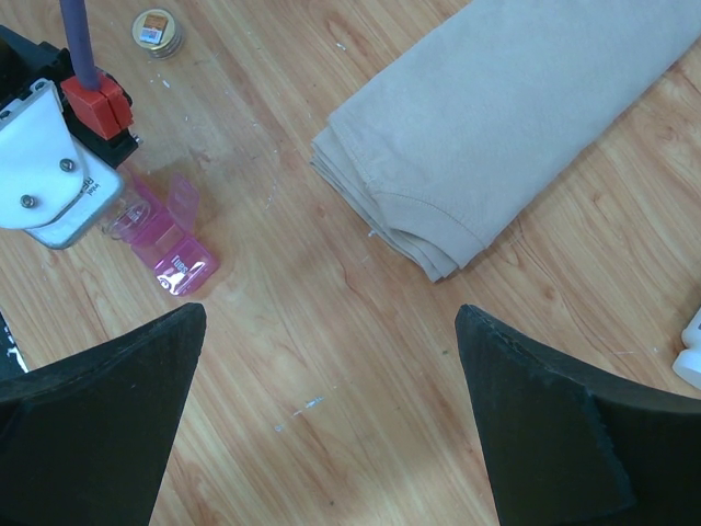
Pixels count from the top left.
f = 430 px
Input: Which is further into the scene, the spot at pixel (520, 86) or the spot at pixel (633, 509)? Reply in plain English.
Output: Between the spot at pixel (520, 86) and the spot at pixel (633, 509), the greater distance from the camera belongs to the spot at pixel (520, 86).
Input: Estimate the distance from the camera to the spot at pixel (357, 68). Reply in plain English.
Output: The spot at pixel (357, 68) is at a depth of 35.2 centimetres.
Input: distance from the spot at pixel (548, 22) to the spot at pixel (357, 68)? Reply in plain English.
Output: The distance from the spot at pixel (548, 22) to the spot at pixel (357, 68) is 15.0 centimetres.
